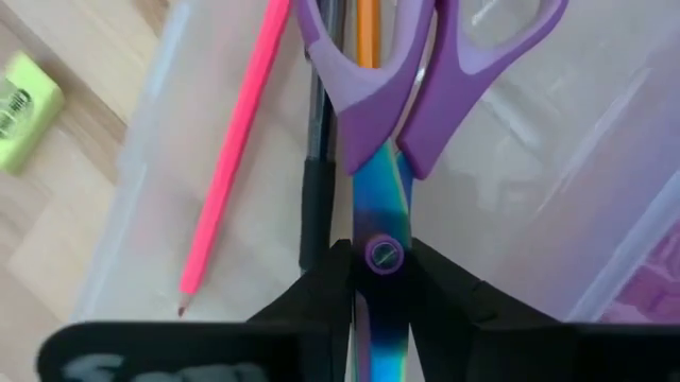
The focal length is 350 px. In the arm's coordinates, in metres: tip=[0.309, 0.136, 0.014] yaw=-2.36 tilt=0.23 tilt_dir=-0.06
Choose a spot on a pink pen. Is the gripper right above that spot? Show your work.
Pink pen: pixel (236, 149)
Spot straight below the gripper: (374, 251)
Gap right in the image ~ -0.052 m
Gap up in the image ~ 0.031 m
Image right, in the arm's axes = (cos(yaw), sin(yaw)) = (cos(-2.36), sin(-2.36)) = (-0.710, -0.704)
Image up, in the arm's axes = (-sin(yaw), cos(yaw)) = (0.704, -0.710)
Move = gap right * image right + gap up * image up = -0.052 * (-0.710, -0.704) + 0.031 * (0.704, -0.710) = (0.059, 0.015) m
New position = tip + move = (0.309, 0.136) + (0.059, 0.015) = (0.368, 0.151) m
Length of the move = sqrt(0.059**2 + 0.015**2) = 0.061 m
Lined up (within 0.02 m)? 0.061 >= 0.02, so no
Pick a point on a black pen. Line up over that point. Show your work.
Black pen: pixel (317, 181)
Spot straight below the gripper: (374, 251)
Gap right in the image ~ -0.020 m
Gap up in the image ~ 0.021 m
Image right, in the arm's axes = (cos(yaw), sin(yaw)) = (cos(-2.36), sin(-2.36)) = (-0.710, -0.704)
Image up, in the arm's axes = (-sin(yaw), cos(yaw)) = (0.704, -0.710)
Move = gap right * image right + gap up * image up = -0.020 * (-0.710, -0.704) + 0.021 * (0.704, -0.710) = (0.029, -0.001) m
New position = tip + move = (0.309, 0.136) + (0.029, -0.001) = (0.338, 0.135) m
Length of the move = sqrt(0.029**2 + (-0.001)**2) = 0.029 m
Lined up before moving (within 0.02 m)? 0.029 >= 0.02, so no
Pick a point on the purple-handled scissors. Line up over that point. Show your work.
Purple-handled scissors: pixel (379, 109)
Spot straight below the gripper: (374, 251)
Gap right in the image ~ 0.001 m
Gap up in the image ~ 0.042 m
Image right, in the arm's axes = (cos(yaw), sin(yaw)) = (cos(-2.36), sin(-2.36)) = (-0.710, -0.704)
Image up, in the arm's axes = (-sin(yaw), cos(yaw)) = (0.704, -0.710)
Move = gap right * image right + gap up * image up = 0.001 * (-0.710, -0.704) + 0.042 * (0.704, -0.710) = (0.029, -0.031) m
New position = tip + move = (0.309, 0.136) + (0.029, -0.031) = (0.338, 0.105) m
Length of the move = sqrt(0.029**2 + (-0.031)**2) = 0.042 m
Lined up before moving (within 0.02 m)? 0.042 >= 0.02, so no
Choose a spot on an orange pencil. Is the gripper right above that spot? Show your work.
Orange pencil: pixel (368, 31)
Spot straight below the gripper: (374, 251)
Gap right in the image ~ -0.003 m
Gap up in the image ~ 0.066 m
Image right, in the arm's axes = (cos(yaw), sin(yaw)) = (cos(-2.36), sin(-2.36)) = (-0.710, -0.704)
Image up, in the arm's axes = (-sin(yaw), cos(yaw)) = (0.704, -0.710)
Move = gap right * image right + gap up * image up = -0.003 * (-0.710, -0.704) + 0.066 * (0.704, -0.710) = (0.049, -0.045) m
New position = tip + move = (0.309, 0.136) + (0.049, -0.045) = (0.358, 0.091) m
Length of the move = sqrt(0.049**2 + (-0.045)**2) = 0.067 m
Lined up (within 0.02 m)? 0.067 >= 0.02, so no
